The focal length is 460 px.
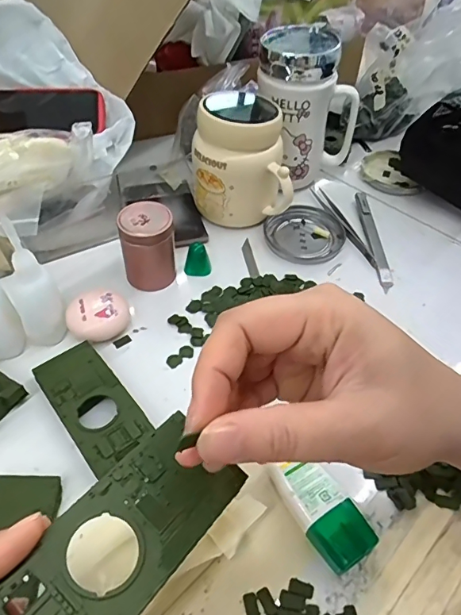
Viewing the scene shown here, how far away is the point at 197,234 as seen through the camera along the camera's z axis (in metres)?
0.449

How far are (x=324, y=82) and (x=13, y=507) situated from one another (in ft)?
1.400

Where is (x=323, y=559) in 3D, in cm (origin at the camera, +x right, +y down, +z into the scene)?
(5.5, 15.0, 27.2)

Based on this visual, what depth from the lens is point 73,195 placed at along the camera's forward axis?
40.3cm

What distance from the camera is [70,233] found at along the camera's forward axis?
1.391ft

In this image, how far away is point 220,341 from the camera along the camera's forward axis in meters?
0.166

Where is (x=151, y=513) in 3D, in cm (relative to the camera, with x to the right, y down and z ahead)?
(-3.2, 8.2, 18.4)

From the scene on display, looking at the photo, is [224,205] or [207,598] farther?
[224,205]

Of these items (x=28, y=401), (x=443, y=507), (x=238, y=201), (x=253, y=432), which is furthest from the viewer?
(x=238, y=201)

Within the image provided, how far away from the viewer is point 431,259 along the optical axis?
443 millimetres

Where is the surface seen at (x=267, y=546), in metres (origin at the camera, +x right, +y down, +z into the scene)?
(0.023, 0.145, 0.277)

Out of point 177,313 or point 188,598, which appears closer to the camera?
point 188,598

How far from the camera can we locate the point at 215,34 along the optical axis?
0.518m

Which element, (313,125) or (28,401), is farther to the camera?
(313,125)

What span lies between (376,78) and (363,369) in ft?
1.569

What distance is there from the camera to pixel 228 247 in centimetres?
45.0

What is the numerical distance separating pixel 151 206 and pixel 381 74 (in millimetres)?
335

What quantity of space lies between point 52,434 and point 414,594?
0.815 ft

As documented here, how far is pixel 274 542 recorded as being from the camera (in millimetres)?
278

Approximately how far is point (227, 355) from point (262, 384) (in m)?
0.050

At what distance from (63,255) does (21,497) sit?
0.738 feet

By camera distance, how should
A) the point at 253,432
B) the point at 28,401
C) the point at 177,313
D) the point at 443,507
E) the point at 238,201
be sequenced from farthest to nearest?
the point at 238,201 → the point at 177,313 → the point at 28,401 → the point at 443,507 → the point at 253,432

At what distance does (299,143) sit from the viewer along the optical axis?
18.18 inches
